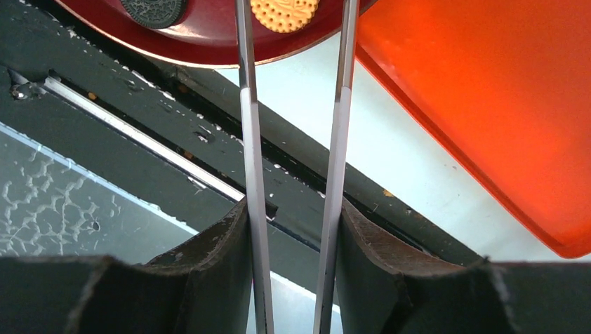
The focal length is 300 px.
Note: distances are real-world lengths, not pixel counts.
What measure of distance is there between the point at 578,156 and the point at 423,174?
0.422 ft

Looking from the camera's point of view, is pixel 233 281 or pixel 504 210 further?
pixel 504 210

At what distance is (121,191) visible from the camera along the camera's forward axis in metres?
0.304

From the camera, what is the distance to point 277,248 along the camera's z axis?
0.328 metres

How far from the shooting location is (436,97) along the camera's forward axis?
239 millimetres

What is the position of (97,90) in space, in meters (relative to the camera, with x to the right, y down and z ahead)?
(-0.168, -0.065, 0.256)

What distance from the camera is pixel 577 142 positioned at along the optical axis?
0.250 m

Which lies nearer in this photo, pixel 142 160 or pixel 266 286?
pixel 266 286

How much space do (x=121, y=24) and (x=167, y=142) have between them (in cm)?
10.3

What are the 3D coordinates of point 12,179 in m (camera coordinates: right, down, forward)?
(-0.288, 0.013, 0.307)

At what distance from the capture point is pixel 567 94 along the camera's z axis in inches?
9.10

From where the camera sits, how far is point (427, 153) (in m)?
0.266

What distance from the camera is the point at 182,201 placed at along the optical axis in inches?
12.02

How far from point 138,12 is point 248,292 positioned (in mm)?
205

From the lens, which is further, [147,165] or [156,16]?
[147,165]

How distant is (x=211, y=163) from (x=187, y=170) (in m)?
0.025

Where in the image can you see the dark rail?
(208,159)

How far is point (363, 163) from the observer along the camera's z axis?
27.6 centimetres
